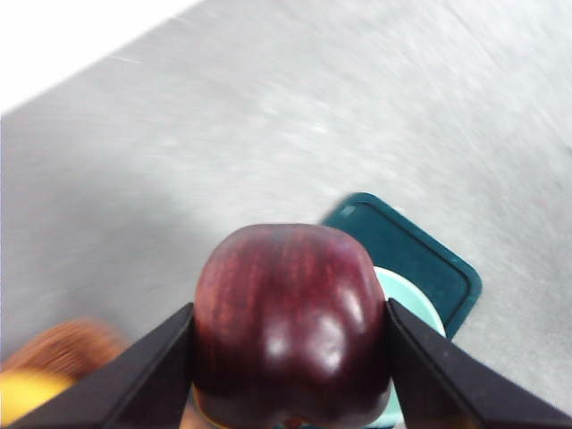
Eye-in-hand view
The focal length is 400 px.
Operator: Find: distance between gripper tips and the plum at (290, 326).
Robot: Around 28 mm, I'd say.
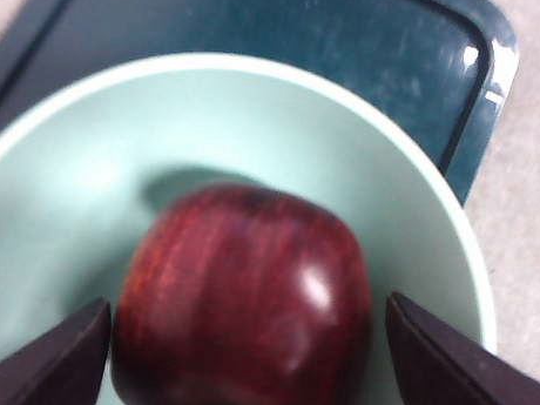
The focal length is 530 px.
Operator: Find: distance between gripper tips and the plum.
Robot: Around 20 mm, I'd say.
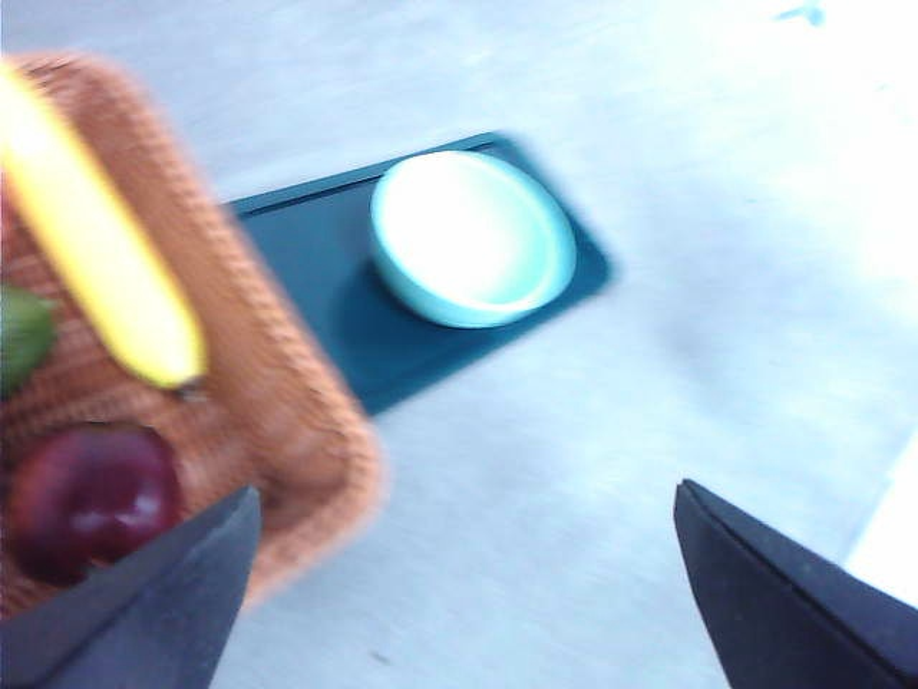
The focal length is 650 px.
Operator: Find: distance between gripper tips and the wicker basket at (309, 432).
Robot: Around 199 mm, I'd say.
